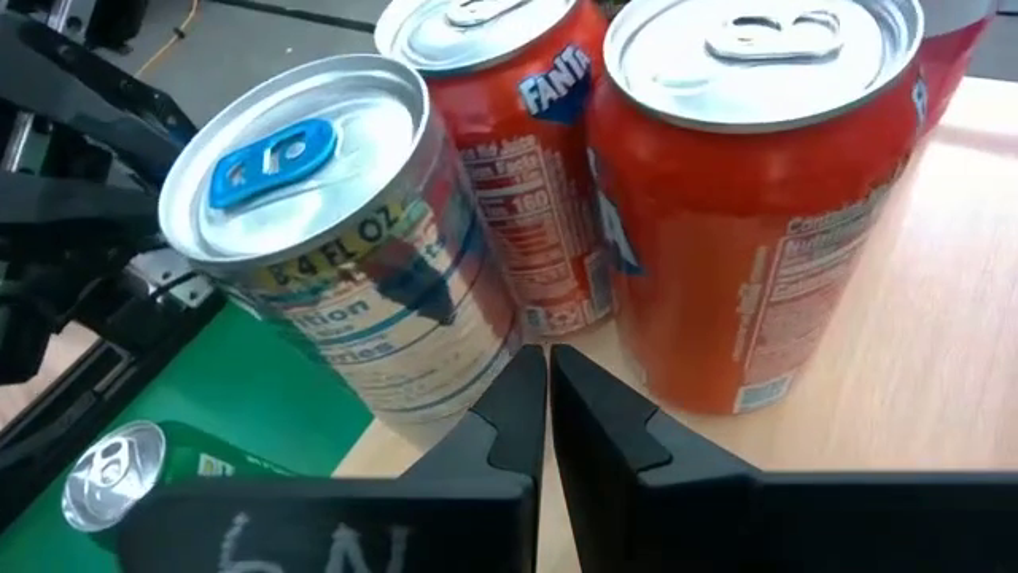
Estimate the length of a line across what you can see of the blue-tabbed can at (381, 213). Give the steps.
True size ≈ 4.6 cm
Edges: (290, 324), (446, 135)
Size in pixels = sqrt((446 - 290)^2 + (324 - 135)^2) = 245 px
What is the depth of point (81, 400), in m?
0.431
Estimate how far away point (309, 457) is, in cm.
36.9
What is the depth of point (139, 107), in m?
0.208
